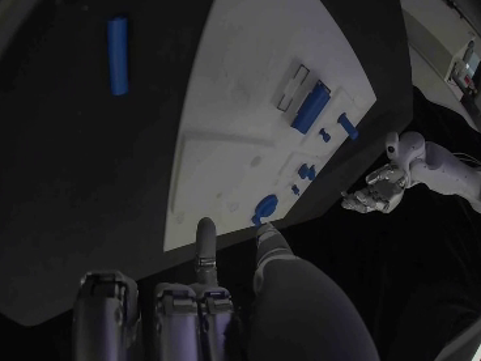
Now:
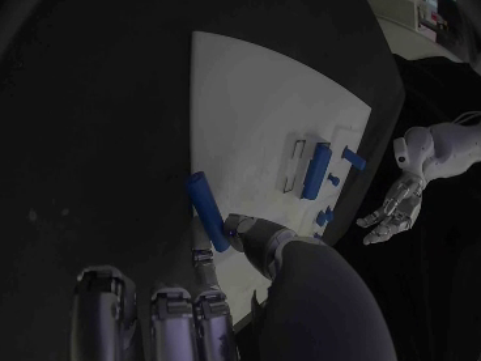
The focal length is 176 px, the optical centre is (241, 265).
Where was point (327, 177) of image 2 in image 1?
[320, 127]
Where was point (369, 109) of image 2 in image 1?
[374, 97]
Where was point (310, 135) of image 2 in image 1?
[314, 71]
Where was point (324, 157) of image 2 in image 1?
[323, 99]
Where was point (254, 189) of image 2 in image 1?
[253, 86]
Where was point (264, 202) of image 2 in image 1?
[258, 106]
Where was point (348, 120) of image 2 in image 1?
[352, 90]
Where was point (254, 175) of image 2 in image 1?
[256, 73]
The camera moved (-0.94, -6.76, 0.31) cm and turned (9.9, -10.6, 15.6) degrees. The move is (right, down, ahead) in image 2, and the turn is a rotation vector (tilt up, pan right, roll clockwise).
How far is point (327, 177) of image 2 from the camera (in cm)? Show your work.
Match in image 1: (320, 127)
Lens distortion: too large to triangulate
Depth: about 26.2 cm
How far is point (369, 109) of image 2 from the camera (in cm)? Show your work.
Match in image 1: (374, 97)
Lens distortion: too large to triangulate
Depth: about 24.4 cm
